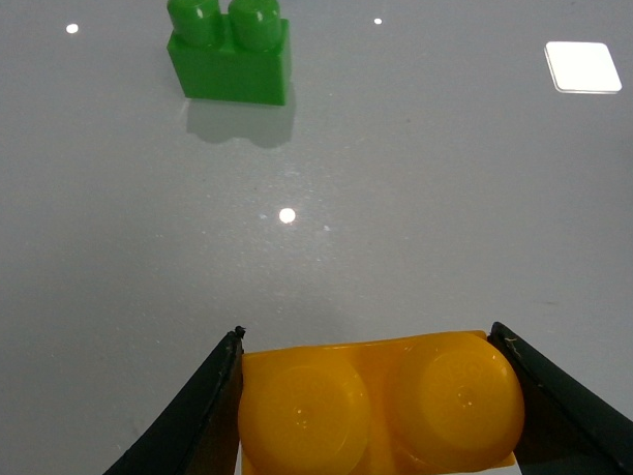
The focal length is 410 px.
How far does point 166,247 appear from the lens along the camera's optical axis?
0.22m

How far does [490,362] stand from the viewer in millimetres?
80

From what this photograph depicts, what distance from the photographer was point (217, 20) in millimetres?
215

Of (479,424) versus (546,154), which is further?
(546,154)

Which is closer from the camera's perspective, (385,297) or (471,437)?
(471,437)

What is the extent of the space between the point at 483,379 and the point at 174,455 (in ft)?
0.19

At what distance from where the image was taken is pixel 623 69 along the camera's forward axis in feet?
0.92

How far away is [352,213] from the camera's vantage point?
0.23 metres

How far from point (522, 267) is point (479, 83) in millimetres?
132

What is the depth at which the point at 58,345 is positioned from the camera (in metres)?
0.20

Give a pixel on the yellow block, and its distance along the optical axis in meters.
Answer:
[380,410], 0.086 meters

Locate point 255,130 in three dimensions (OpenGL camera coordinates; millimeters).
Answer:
(-37, 65, -251)

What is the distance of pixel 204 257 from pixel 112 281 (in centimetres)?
4.8

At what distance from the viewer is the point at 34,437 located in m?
0.18

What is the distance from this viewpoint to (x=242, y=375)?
0.09 meters

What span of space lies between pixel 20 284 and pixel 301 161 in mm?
161

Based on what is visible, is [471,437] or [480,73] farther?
[480,73]

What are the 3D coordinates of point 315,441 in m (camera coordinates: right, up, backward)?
(0.000, -0.037, -0.075)
